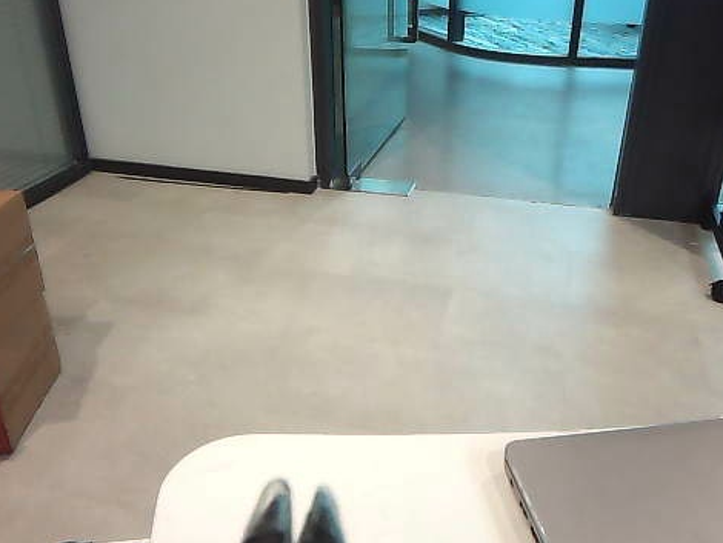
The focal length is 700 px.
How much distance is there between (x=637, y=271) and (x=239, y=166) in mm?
1451

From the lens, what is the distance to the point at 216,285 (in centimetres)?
199.1

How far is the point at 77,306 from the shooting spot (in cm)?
191.1

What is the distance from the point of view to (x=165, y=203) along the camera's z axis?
8.267ft

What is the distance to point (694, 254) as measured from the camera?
2.119 metres

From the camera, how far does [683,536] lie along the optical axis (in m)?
0.363

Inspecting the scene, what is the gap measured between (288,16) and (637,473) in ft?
7.070

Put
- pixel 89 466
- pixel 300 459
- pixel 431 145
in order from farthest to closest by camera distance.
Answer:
pixel 431 145 > pixel 89 466 > pixel 300 459

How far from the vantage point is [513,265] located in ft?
6.807

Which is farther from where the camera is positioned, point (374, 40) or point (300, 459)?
point (374, 40)

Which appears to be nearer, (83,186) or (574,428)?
(574,428)

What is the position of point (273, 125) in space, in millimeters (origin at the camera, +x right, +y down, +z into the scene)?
(-319, -528, 2500)

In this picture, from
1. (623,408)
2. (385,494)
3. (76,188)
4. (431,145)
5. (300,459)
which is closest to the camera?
(385,494)

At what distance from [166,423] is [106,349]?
0.347 m

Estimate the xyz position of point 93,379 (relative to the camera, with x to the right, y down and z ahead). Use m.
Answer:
(-0.617, 0.247, 1.629)

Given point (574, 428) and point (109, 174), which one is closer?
point (574, 428)

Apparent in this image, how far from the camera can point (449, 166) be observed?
281.9 cm

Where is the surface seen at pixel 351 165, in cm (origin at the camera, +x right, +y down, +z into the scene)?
(-3.8, -40.6, 265.0)

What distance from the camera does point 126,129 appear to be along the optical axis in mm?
2688

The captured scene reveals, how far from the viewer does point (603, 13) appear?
2968 millimetres

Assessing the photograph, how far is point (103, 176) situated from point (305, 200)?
2.820 feet

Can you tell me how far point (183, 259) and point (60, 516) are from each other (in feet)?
3.224

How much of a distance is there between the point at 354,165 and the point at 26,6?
1.265 m
